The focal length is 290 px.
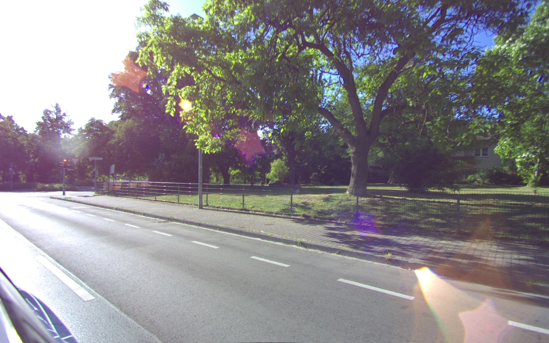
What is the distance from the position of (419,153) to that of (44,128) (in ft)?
197

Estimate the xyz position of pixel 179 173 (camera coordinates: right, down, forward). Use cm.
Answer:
(-672, 23, 2106)

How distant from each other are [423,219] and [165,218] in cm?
875

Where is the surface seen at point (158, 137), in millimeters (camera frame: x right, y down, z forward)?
(-11208, -3262, 28613)

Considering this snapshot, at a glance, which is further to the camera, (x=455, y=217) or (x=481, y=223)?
(x=455, y=217)

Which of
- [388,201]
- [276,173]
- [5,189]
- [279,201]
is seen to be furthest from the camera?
[5,189]

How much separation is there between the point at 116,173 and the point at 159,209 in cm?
1815

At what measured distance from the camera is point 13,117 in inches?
2209

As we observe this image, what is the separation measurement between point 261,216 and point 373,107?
7.39 metres

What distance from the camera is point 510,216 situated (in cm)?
760

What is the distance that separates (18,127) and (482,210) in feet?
204

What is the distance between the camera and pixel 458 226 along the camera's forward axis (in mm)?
7181

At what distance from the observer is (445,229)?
7.34 meters

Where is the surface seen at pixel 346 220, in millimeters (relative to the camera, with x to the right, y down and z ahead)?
(2395, 1529, 9016)

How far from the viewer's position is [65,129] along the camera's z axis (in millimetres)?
52093

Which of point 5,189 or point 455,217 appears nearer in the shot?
point 455,217

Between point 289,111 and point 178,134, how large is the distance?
1663cm

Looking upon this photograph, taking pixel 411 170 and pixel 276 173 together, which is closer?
pixel 411 170

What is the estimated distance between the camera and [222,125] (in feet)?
40.9

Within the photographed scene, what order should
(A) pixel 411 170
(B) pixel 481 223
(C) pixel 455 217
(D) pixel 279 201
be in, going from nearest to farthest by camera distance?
1. (B) pixel 481 223
2. (C) pixel 455 217
3. (D) pixel 279 201
4. (A) pixel 411 170

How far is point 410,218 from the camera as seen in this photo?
332 inches

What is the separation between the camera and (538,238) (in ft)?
20.0

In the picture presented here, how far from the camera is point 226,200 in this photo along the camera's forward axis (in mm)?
14920
